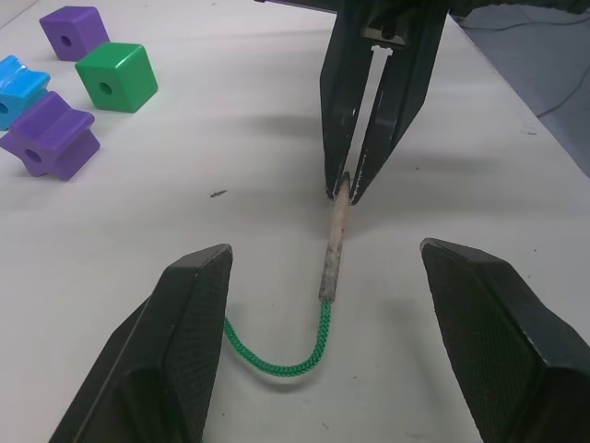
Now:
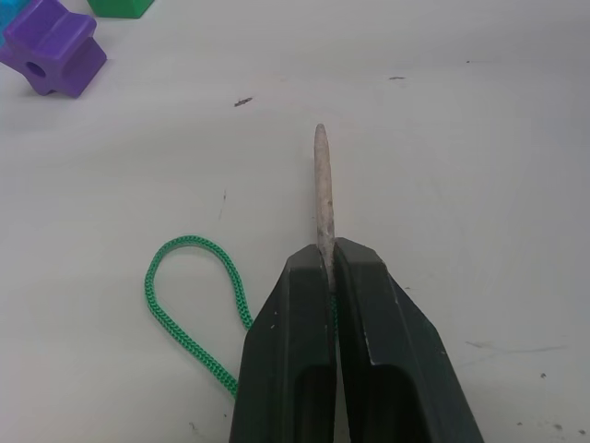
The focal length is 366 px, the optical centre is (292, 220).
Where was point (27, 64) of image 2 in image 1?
[26, 151]
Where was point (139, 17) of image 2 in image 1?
[135, 111]
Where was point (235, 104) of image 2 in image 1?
[211, 195]
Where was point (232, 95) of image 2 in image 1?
[209, 187]
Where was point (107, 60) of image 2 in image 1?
[100, 148]
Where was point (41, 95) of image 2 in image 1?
[34, 176]
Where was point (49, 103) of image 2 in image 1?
[40, 184]
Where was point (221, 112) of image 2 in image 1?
[198, 201]
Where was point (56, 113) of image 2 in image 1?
[46, 193]
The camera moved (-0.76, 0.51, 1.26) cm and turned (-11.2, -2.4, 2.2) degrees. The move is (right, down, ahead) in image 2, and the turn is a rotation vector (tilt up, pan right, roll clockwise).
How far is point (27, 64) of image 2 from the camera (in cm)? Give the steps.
In image 1: (26, 151)
Lens distortion: small
With the camera's turn undone = (26, 151) rotated by (11.2, 2.4, -2.2) degrees = (31, 87)
Disparity in y = 87 - 64 = 23 px
Pixels from centre = 87 - 220 = -133 px
Depth = (focal length · move down - pixels from centre · move ahead) / disparity = (366 · 0.51 - (-133) · 1.26) / 23 = (186.66 - (-167.58)) / 23 = 354.24 / 23 = 15.4 cm
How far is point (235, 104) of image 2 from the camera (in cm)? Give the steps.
In image 1: (211, 195)
Lens distortion: small
With the camera's turn undone = (211, 195) rotated by (11.2, 2.4, -2.2) degrees = (222, 125)
Disparity in y = 125 - 104 = 21 px
Pixels from centre = 125 - 220 = -95 px
Depth = (focal length · move down - pixels from centre · move ahead) / disparity = (366 · 0.51 - (-95) · 1.26) / 21 = (186.66 - (-119.7)) / 21 = 306.36 / 21 = 14.6 cm
